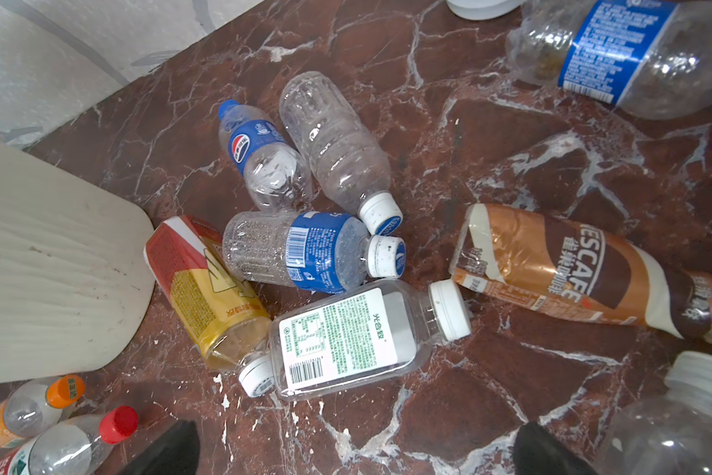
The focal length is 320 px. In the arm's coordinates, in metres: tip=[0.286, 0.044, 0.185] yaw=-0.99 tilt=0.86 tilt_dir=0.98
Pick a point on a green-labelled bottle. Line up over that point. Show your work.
Green-labelled bottle: at (346, 339)
Where the gripper would land: (441, 388)
Gap right in the image ≈ -0.062 m
Gap up in the image ≈ 0.033 m
Image right, in the arm's axes = (cos(yaw), sin(yaw)) = (cos(-0.99), sin(-0.99)) = (0.549, -0.836)
Image up, in the arm's axes = (-sin(yaw), cos(yaw)) = (0.836, 0.549)
Move = gap right × image right + gap up × image up = -0.062 × (0.549, -0.836) + 0.033 × (0.836, 0.549) = (-0.006, 0.070) m
Goal = tip + move = (0.286, 0.044) + (-0.006, 0.070) = (0.280, 0.114) m
Length of the move = √((-0.006)² + 0.070²) = 0.070 m
Lined up to begin with (within 0.02 m)? 0.070 ≥ 0.02, so no
